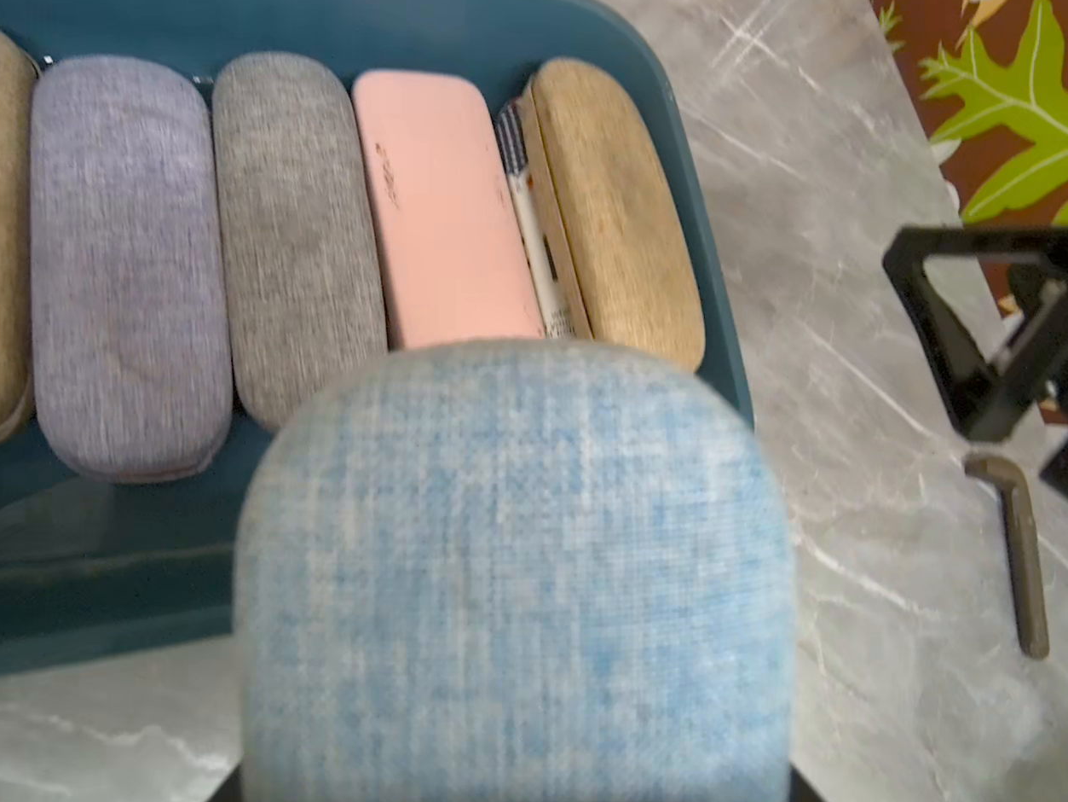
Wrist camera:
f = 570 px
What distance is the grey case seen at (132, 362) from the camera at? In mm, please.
Estimated at 196 mm.

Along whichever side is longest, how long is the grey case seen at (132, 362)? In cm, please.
15.9 cm, roughly.

